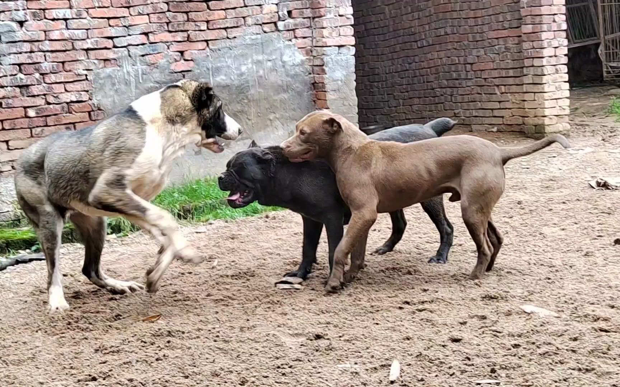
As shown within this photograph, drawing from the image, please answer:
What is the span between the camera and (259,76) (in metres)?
9.45

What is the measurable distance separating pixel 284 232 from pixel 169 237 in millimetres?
2699

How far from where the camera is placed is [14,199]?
791 centimetres

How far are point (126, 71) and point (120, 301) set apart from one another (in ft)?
12.7

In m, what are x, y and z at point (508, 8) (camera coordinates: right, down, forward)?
(2.94, -2.74, 11.17)

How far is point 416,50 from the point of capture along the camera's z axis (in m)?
13.2

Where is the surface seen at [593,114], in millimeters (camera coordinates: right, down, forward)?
(4721, -1309, 12547)

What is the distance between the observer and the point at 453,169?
16.9 ft

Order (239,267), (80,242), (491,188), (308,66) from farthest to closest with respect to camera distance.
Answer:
(308,66) > (80,242) > (239,267) > (491,188)

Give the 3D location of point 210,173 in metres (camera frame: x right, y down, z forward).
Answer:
(-1.23, -0.25, 9.34)

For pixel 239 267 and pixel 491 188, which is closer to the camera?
pixel 491 188

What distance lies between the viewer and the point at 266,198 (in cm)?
557

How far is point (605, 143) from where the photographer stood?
10.2 metres

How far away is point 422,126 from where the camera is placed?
6.23m

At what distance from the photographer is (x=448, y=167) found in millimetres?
5141

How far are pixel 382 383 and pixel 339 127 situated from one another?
7.19 ft

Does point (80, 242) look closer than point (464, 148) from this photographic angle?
No

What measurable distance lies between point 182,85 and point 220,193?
330cm

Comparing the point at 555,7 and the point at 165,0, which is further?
the point at 555,7

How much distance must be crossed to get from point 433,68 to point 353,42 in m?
3.32

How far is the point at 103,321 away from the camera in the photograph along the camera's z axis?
5000 millimetres

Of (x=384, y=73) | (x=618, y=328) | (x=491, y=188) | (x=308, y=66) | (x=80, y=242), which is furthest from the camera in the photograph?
(x=384, y=73)

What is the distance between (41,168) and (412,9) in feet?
29.9
